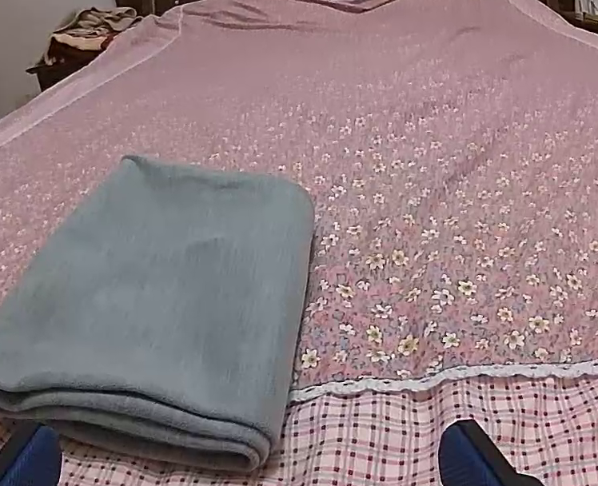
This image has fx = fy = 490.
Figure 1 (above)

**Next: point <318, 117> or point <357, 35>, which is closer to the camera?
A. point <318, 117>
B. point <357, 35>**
A

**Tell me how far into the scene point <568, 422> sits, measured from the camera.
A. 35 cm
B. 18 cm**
B

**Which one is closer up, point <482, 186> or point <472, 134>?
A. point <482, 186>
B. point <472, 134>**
A

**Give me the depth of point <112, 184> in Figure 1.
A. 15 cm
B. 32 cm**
B

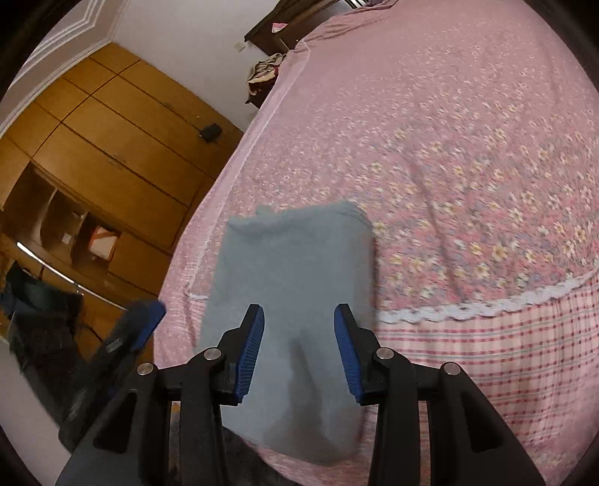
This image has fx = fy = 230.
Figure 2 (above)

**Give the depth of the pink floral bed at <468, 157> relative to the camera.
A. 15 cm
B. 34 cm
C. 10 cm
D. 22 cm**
A

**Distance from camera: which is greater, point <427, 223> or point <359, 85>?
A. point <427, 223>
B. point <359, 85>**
B

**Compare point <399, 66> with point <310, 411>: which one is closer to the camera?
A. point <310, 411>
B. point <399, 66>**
A

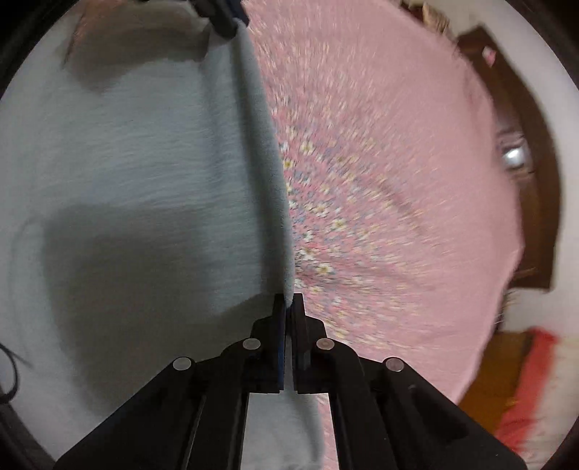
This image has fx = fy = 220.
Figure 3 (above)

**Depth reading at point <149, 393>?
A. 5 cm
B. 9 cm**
A

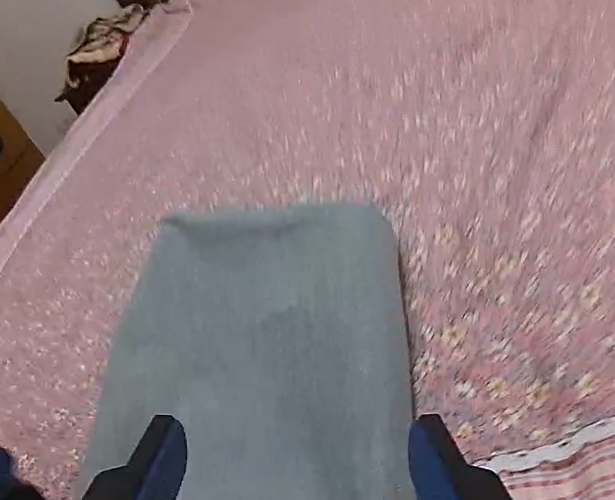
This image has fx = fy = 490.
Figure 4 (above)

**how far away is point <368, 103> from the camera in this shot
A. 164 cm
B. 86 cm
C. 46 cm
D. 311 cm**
C

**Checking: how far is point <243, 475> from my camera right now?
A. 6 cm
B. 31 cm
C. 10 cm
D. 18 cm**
D

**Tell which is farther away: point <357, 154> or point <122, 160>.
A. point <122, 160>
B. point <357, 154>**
A

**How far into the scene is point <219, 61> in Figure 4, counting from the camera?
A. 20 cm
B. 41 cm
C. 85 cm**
C

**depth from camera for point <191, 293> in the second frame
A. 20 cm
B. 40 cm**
B

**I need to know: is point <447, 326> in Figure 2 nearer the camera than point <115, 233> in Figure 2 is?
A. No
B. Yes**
B

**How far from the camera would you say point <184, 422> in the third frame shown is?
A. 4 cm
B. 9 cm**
A

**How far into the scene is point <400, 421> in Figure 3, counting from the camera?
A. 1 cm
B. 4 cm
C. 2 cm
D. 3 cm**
B

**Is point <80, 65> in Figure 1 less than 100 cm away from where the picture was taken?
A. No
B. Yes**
A

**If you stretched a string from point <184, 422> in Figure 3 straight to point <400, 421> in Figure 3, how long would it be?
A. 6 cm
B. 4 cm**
A

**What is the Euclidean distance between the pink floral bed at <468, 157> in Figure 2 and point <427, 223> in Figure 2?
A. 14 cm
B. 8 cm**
B

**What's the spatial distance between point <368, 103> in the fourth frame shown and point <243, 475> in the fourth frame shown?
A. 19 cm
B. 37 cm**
B

